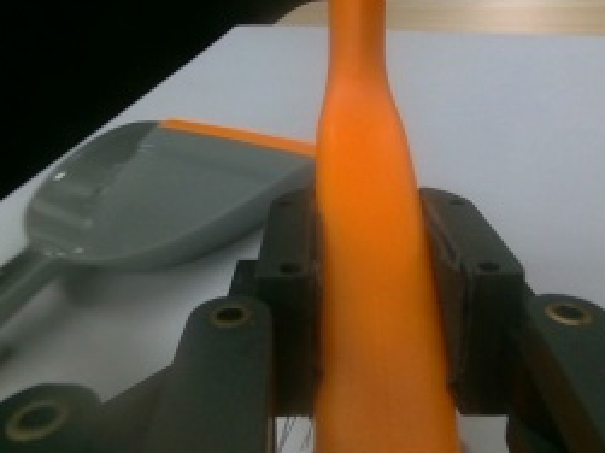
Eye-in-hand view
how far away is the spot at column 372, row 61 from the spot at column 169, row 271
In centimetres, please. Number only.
21.3
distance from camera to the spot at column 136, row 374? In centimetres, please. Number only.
24.3
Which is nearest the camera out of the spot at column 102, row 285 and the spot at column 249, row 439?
spot at column 249, row 439
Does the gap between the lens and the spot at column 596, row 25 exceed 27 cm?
Yes.
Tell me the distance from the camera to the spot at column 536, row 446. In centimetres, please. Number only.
6.6
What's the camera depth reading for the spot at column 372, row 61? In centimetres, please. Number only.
10.0
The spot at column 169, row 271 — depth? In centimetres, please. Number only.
28.7
